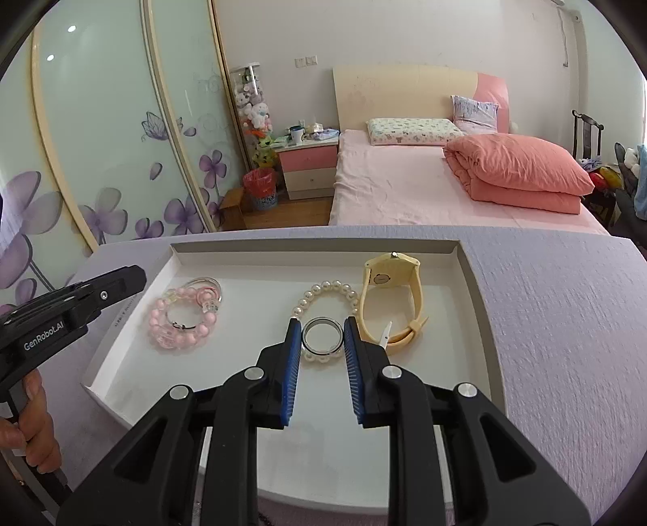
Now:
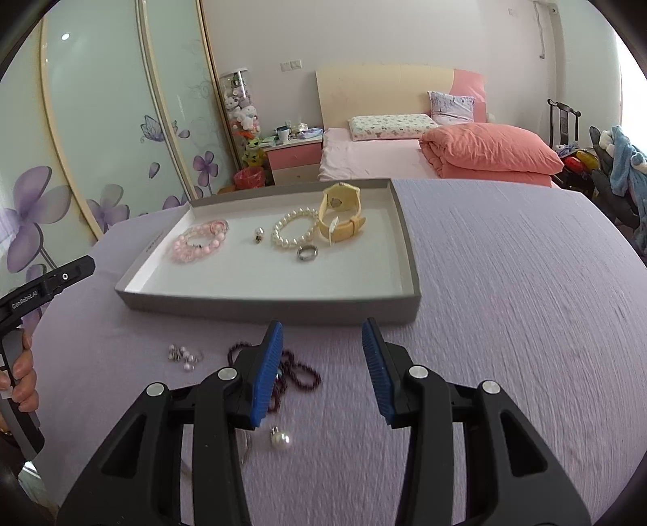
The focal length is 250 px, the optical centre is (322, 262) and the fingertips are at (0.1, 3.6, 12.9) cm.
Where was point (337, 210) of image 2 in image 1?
[381, 287]
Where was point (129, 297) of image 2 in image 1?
[98, 397]
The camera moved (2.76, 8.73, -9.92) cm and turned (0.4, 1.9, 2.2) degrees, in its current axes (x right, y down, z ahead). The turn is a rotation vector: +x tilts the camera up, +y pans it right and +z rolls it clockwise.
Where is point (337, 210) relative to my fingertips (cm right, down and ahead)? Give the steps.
In image 1: (381, 287)
Lens distortion: small
Without the rotation = (381, 287) rotated by (-0.4, -1.9, -2.2) degrees = (373, 286)
Parallax in y = 286 - 210 = 76 px
Pixels from centre = 286 - 262 = 24 px
Depth = (focal length × move down - pixels from centre × move ahead) / parallax = (250 × 8.73 - 24 × (-9.92)) / 76 = (2182.5 - (-238.08)) / 76 = 2420.58 / 76 = 31.8 cm
Right of the camera = (x - centre x) × depth / focal length = (337 - 322) × 31.8 / 250 = 1.9 cm
Down from the camera = (y - centre y) × depth / focal length = (210 - 262) × 31.8 / 250 = -6.6 cm
From the fingertips = (right, down, depth) - fingertips = (1.9, -6.6, 31.8) - (0.1, 3.6, 12.9) = (1.8, -10.2, 18.9) cm
If I closed now, would that point be between the fingertips? no
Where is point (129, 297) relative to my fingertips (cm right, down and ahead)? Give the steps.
In image 1: (98, 397)
Lens distortion: too large to triangulate
Depth by eye ≈ 21.9 cm
Right of the camera ≈ -21.9 cm
Down from the camera ≈ 4.0 cm
From the fingertips = (right, down, depth) - fingertips = (-21.9, 4.0, 21.9) - (0.1, 3.6, 12.9) = (-22.0, 0.4, 9.0) cm
If I closed now, would that point be between the fingertips? no
